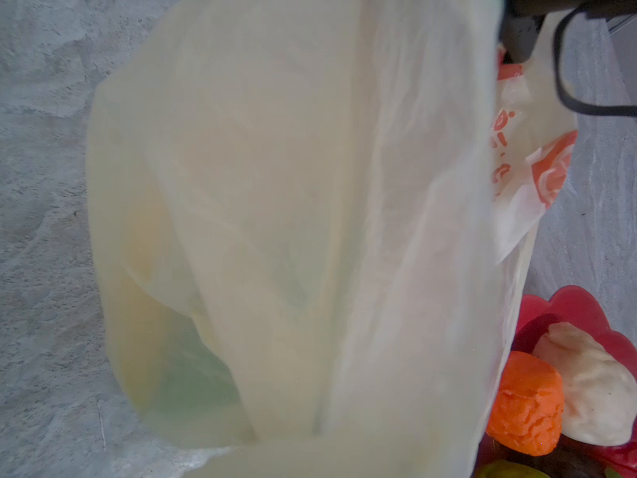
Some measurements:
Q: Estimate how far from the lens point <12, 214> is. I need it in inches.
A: Point <12, 214> sits about 5.1 in away.
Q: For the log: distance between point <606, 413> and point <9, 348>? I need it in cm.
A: Close to 37.0 cm.
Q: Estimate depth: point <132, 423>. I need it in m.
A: Around 0.134 m.
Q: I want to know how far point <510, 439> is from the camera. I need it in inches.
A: Somewhere near 7.7 in.
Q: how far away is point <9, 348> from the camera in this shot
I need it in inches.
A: About 4.7 in.
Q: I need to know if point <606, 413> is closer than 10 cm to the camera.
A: nope
